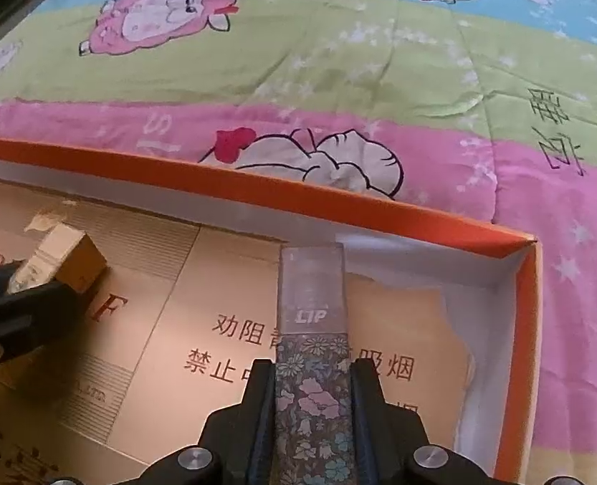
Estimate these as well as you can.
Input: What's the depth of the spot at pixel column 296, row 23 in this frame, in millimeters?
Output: Looks like 240 millimeters.
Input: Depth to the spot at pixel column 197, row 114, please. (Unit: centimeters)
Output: 19.9 centimeters.
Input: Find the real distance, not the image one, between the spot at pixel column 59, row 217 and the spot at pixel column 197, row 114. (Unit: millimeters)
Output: Just about 79 millimeters.
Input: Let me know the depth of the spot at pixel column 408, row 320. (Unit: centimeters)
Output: The camera is 13.2 centimeters from the spot at pixel column 408, row 320.
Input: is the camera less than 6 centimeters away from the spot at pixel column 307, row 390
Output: no
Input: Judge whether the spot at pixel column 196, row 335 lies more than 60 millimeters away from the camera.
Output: yes
